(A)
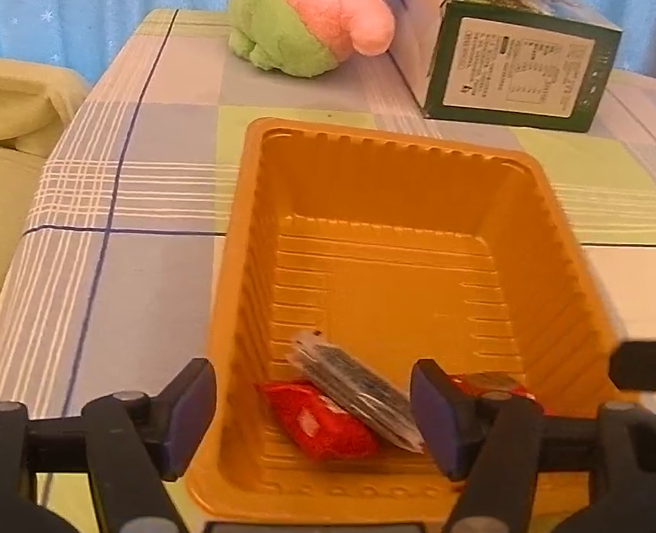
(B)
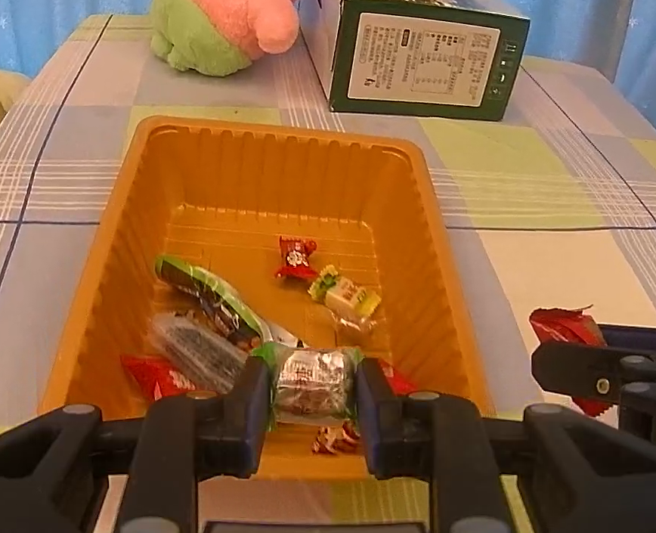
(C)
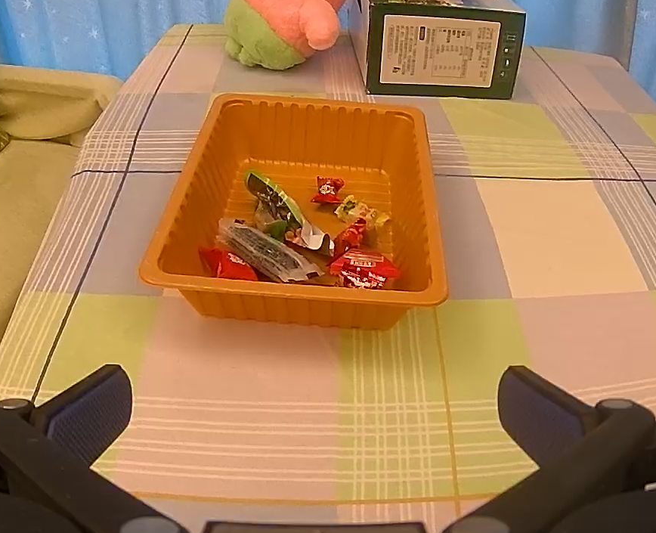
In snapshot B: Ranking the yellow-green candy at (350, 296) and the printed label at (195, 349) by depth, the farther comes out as the yellow-green candy.
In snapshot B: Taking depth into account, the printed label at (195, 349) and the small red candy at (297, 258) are 4.4 inches apart.
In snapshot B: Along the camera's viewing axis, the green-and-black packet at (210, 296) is 13.4 inches out.
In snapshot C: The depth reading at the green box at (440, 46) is 26.4 inches.
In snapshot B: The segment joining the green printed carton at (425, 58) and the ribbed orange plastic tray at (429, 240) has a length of 10.7 inches.
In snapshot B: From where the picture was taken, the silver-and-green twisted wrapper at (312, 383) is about 5.4 inches away.
